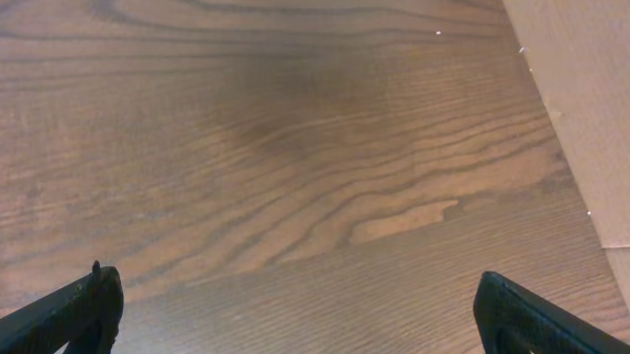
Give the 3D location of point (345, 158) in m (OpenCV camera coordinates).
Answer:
(0.029, -0.018, 0.348)

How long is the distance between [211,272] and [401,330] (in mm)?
176

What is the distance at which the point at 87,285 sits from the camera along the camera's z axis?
79 mm

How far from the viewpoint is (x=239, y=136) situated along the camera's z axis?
0.326m

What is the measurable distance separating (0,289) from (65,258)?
47 millimetres

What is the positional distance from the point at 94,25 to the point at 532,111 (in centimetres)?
47.2

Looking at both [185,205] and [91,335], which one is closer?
[91,335]

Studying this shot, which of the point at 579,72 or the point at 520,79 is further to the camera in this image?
the point at 520,79

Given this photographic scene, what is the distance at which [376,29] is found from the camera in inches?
15.40

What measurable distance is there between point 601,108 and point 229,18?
15.38 inches

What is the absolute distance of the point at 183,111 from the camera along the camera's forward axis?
31.8 centimetres

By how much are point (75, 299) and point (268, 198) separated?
0.247 metres

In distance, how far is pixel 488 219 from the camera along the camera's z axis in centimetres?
37.2

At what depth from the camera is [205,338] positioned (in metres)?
0.283

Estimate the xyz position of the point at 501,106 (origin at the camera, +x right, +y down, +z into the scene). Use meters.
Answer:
(0.211, -0.080, 0.409)

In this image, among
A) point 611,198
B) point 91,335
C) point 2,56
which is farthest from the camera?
point 611,198

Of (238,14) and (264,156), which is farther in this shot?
(238,14)

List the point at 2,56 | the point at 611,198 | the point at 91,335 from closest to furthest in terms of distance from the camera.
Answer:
the point at 91,335 → the point at 2,56 → the point at 611,198

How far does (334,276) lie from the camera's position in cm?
32.0

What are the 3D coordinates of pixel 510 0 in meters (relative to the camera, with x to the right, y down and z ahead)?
(0.239, -0.216, 0.438)

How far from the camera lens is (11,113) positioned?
282 mm

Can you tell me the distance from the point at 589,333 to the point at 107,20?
1.286 feet

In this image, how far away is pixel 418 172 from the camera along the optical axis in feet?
1.195
